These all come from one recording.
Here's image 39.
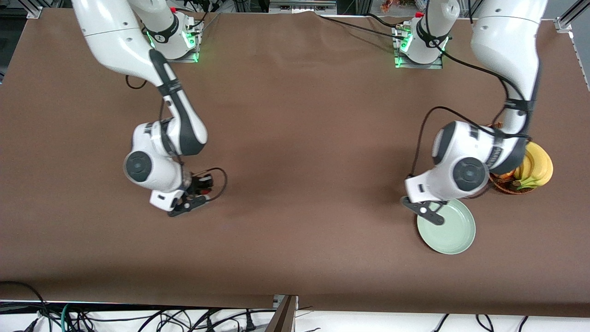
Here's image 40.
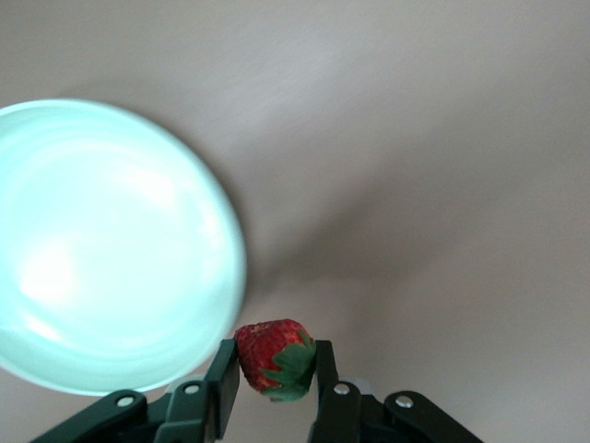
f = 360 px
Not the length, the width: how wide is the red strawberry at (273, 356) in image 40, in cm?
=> 3.1 cm
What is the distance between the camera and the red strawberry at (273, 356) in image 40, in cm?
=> 14.1 cm
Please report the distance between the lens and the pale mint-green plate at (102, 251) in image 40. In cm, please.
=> 24.5 cm
